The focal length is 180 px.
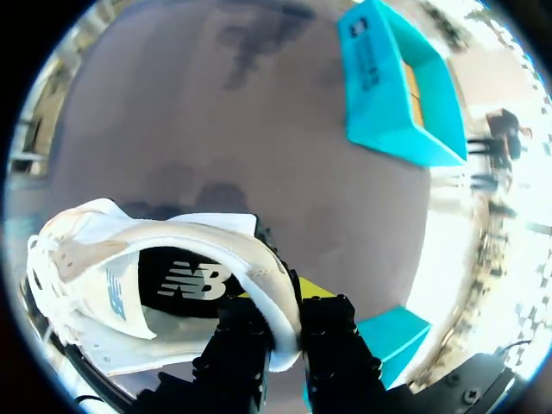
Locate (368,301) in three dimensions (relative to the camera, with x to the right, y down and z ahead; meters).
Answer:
(0.195, 0.216, 0.371)

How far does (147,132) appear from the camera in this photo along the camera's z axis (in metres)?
0.188

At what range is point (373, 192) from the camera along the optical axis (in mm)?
327

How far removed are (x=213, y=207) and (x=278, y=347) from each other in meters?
0.210

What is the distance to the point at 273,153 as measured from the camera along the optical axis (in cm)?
25.6

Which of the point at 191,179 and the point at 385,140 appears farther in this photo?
the point at 385,140

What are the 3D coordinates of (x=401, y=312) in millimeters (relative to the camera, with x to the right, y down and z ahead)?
(331, 294, 395)

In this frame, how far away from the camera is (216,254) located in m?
0.078

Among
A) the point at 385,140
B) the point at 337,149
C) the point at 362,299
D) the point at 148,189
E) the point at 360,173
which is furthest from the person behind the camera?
the point at 362,299

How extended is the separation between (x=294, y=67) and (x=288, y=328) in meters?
0.351

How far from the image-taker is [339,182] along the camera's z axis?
298 millimetres

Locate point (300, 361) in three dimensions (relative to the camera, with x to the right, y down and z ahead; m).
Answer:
(0.031, 0.367, 0.333)

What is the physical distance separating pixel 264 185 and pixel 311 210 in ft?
0.280

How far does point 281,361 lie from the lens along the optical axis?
0.069 metres

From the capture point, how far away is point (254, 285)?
71 millimetres

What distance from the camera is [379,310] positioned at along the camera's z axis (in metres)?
0.395

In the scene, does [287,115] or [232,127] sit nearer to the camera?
[232,127]

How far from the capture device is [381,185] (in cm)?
33.3

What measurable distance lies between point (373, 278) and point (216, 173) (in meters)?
0.380

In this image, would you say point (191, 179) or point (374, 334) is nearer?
point (191, 179)

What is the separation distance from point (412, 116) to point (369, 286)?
13.94 inches

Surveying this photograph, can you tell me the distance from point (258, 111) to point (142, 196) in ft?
0.695

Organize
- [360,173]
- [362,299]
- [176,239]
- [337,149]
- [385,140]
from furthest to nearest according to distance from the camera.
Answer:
1. [362,299]
2. [360,173]
3. [337,149]
4. [385,140]
5. [176,239]
